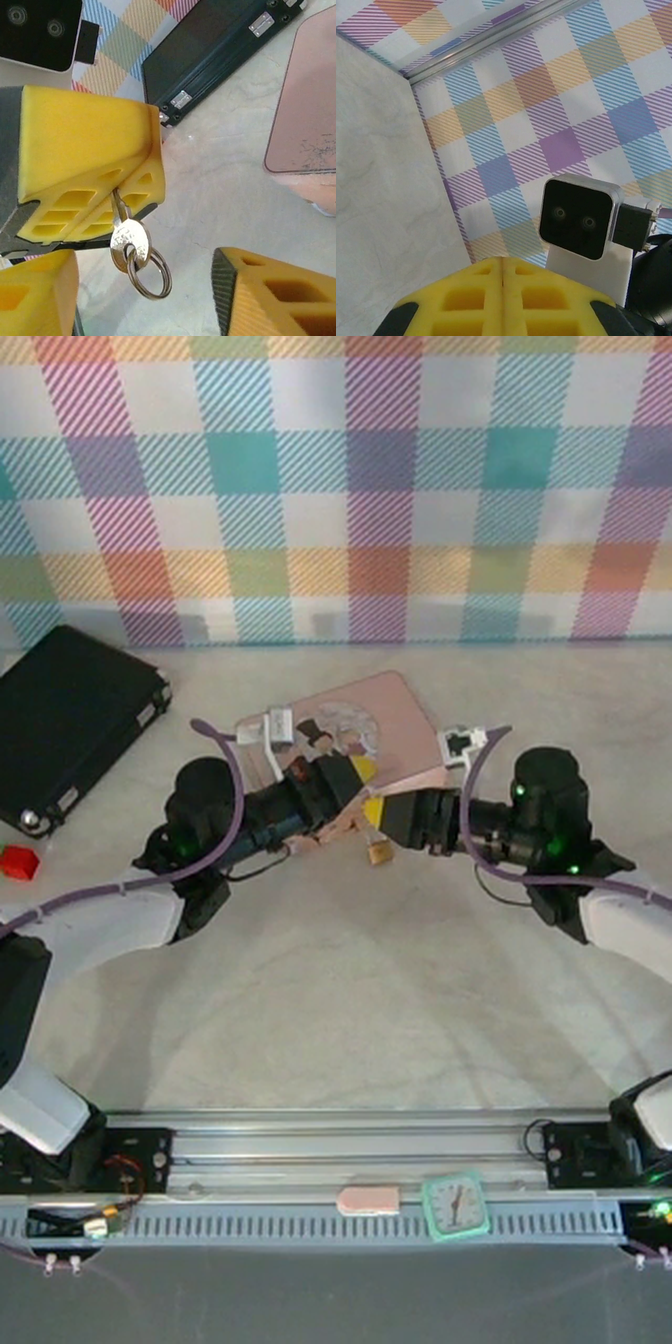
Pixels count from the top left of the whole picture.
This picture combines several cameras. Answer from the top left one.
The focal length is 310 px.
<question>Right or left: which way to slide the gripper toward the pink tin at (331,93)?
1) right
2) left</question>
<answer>1</answer>
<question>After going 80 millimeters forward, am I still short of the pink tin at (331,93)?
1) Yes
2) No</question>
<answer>1</answer>
